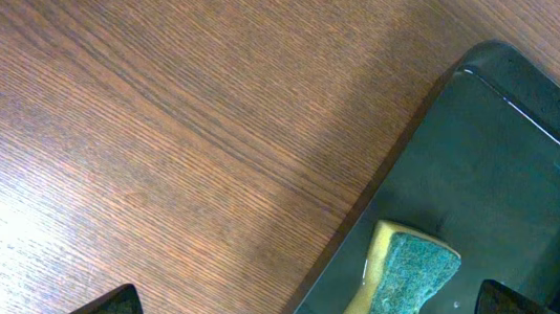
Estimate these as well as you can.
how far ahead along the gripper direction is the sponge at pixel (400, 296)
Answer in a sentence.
Depth-wise, along the approach, the sponge at pixel (400, 296) lies in front of the fingers by 3.6 in.
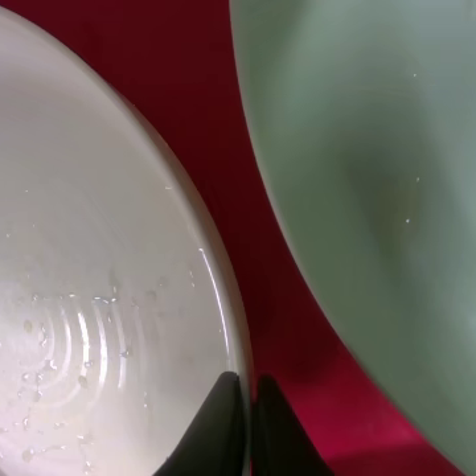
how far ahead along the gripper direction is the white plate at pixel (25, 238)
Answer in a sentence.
Depth-wise, along the approach, the white plate at pixel (25, 238) lies in front of the fingers by 2.0 in.
